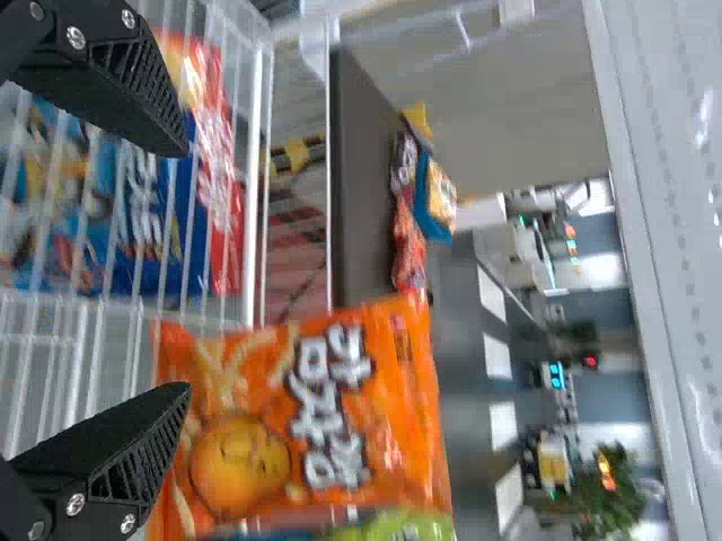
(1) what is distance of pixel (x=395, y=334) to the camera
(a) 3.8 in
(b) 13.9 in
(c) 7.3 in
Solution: (b) 13.9 in
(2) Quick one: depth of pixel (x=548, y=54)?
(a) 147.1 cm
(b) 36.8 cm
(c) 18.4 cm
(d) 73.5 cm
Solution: (a) 147.1 cm
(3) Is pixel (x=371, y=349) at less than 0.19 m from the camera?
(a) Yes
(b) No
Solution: (b) No
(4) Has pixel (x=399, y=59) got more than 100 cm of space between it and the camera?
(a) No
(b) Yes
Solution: (b) Yes
